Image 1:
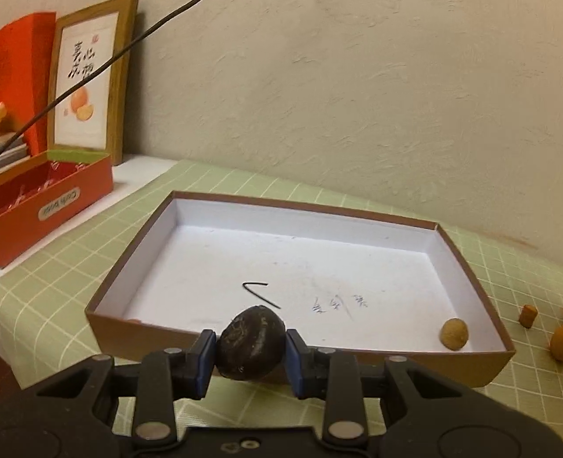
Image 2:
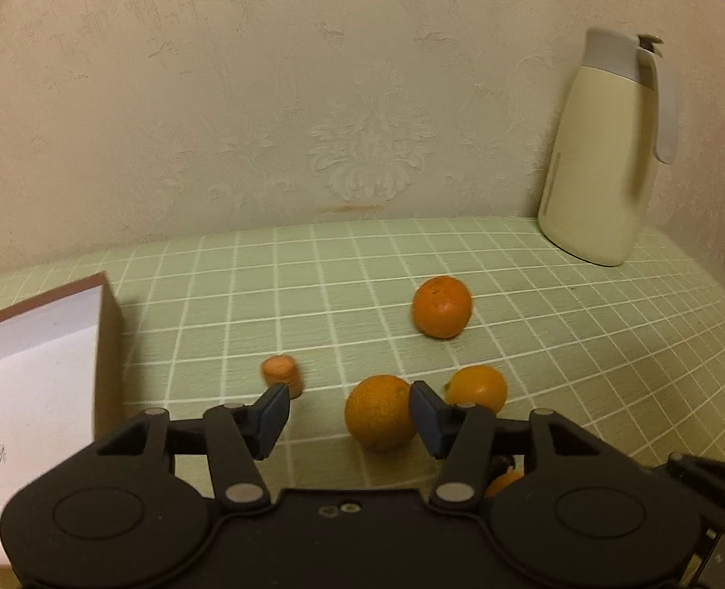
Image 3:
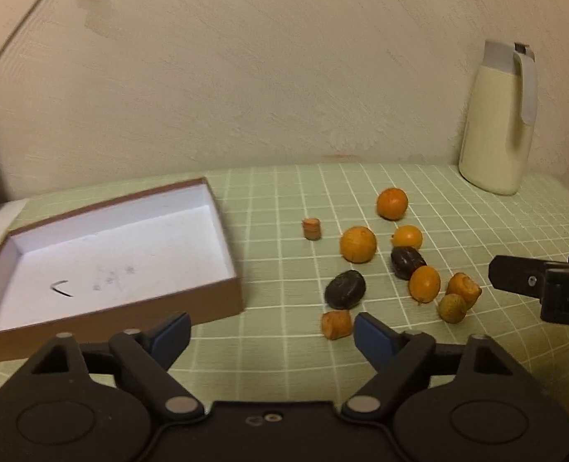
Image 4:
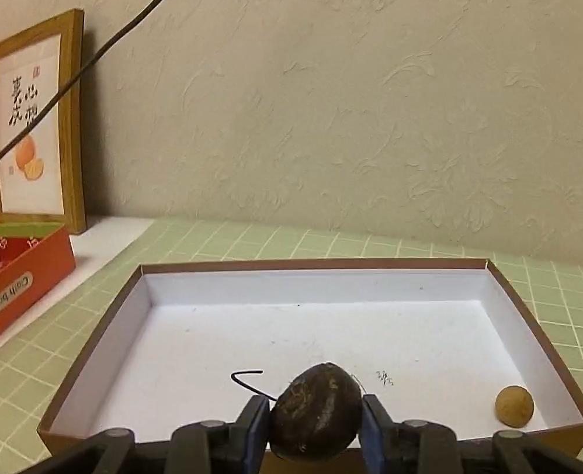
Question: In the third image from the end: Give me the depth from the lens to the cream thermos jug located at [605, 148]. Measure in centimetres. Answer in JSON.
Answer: {"answer_cm": 28.1}

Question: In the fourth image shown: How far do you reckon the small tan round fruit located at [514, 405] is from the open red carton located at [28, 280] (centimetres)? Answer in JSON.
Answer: {"answer_cm": 47.8}

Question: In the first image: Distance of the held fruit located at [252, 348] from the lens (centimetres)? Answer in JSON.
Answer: {"answer_cm": 12.7}

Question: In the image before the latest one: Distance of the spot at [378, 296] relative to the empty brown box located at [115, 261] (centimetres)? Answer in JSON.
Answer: {"answer_cm": 30.1}

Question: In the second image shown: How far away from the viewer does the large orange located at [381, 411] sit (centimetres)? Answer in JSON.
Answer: {"answer_cm": 16.0}

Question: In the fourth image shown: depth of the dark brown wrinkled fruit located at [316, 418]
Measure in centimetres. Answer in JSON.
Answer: {"answer_cm": 12.8}

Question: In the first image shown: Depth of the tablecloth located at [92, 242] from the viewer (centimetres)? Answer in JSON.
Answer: {"answer_cm": 33.6}

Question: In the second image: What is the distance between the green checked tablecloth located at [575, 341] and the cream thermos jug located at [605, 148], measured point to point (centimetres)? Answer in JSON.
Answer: {"answer_cm": 20.4}

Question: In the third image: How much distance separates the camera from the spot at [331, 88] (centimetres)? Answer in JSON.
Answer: {"answer_cm": 48.6}

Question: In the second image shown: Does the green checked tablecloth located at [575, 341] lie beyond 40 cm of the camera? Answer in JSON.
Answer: {"answer": false}

